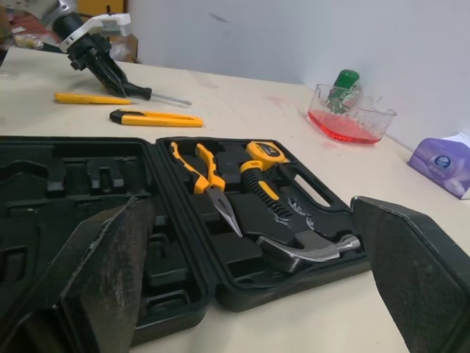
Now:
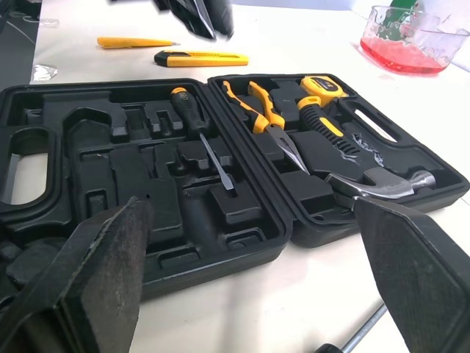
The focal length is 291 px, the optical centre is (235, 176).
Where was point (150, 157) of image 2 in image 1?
[82, 214]
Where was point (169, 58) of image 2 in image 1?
[124, 117]
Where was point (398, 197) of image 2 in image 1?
[324, 260]
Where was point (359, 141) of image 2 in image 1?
[294, 205]
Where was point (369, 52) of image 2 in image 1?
[315, 122]
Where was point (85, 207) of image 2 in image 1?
[1, 266]
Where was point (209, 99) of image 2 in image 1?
[154, 159]
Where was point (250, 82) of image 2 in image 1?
[198, 144]
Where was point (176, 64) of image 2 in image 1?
[131, 122]
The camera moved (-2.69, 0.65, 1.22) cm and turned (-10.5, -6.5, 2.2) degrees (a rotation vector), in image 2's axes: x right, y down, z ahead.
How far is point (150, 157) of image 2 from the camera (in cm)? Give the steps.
Match in image 1: (82, 214)
Lens distortion: small
With the camera's turn undone = (82, 214) rotated by (10.5, 6.5, -2.2) degrees = (124, 165)
Parallax in x = 124 - 150 = -26 px
Pixels from centre = 124 - 235 = -111 px
Depth = (focal length * move right - pixels from centre * move ahead) / parallax = (291 * (-2.69) - (-111) * 1.22) / (-26) = (-782.79 - (-135.42)) / (-26) = -647.37 / (-26) = 24.9 cm
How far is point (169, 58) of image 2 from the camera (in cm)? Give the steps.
Match in image 1: (124, 117)
Lens distortion: small
With the camera's turn undone = (124, 117) rotated by (10.5, 6.5, -2.2) degrees = (152, 66)
Parallax in x = 152 - 169 = -17 px
Pixels from centre = 152 - 235 = -83 px
Depth = (focal length * move right - pixels from centre * move ahead) / parallax = (291 * (-2.69) - (-83) * 1.22) / (-17) = (-782.79 - (-101.26)) / (-17) = -681.53 / (-17) = 40.1 cm
